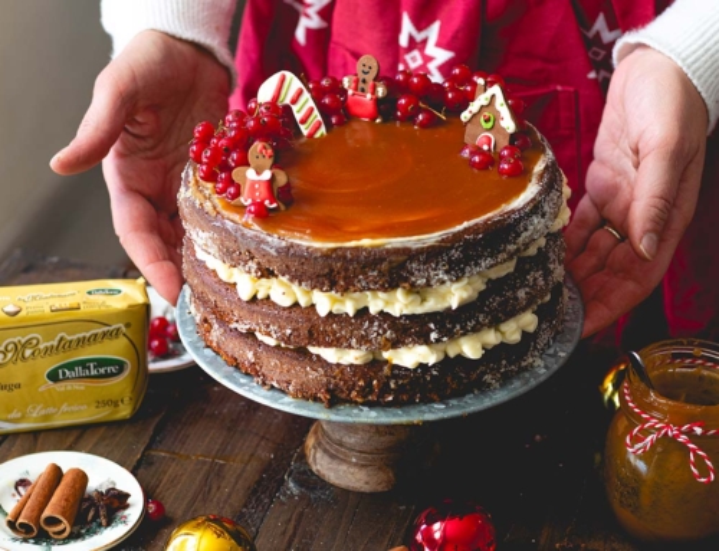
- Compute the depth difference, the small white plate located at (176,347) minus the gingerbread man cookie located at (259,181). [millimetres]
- The small white plate located at (176,347) is farther from the camera than the gingerbread man cookie located at (259,181) by 195 millimeters.
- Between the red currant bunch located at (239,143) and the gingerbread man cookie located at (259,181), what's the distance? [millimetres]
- Between the red currant bunch located at (239,143) and the gingerbread man cookie located at (259,181), the distance is 53 millimeters.
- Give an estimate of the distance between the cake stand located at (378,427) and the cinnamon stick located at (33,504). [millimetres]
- The Euclidean distance from the cake stand located at (378,427) to the cinnamon stick located at (33,504) measures 211 millimeters.
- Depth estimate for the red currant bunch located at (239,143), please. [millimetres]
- The range from the camera to the red currant bunch located at (239,143) is 851 millimeters.
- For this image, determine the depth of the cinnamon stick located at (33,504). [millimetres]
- The cinnamon stick located at (33,504) has a depth from the camera of 842 millimeters.
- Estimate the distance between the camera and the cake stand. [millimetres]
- The z-distance from the camera to the cake stand is 884 millimeters.
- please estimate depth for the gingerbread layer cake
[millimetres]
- The gingerbread layer cake appears at a camera distance of 786 millimeters.
